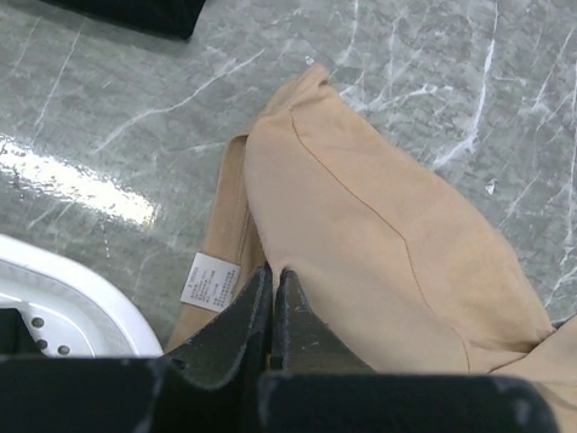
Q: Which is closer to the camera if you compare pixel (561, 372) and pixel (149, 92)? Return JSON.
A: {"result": "pixel (149, 92)"}
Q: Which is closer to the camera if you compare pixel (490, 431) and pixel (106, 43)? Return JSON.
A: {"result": "pixel (490, 431)"}
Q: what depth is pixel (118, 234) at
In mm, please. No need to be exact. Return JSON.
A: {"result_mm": 284}
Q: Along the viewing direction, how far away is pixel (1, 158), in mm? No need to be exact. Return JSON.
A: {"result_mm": 268}
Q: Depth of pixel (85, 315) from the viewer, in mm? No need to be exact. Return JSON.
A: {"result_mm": 259}
